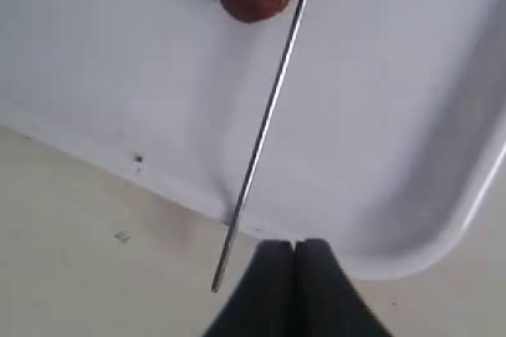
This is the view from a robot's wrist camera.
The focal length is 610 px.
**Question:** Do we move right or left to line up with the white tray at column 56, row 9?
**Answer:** left

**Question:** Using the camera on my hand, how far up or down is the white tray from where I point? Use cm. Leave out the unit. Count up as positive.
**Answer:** 3.8

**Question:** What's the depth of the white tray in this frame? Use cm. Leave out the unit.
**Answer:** 18.9

